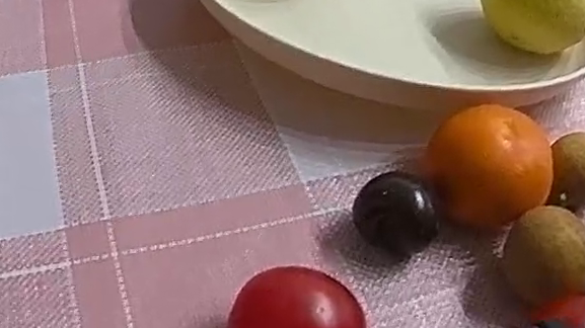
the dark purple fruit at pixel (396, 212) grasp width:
2.4 cm
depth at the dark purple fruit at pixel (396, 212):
17.5 cm
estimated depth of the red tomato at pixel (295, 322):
14.2 cm
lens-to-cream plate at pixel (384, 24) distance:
26.3 cm
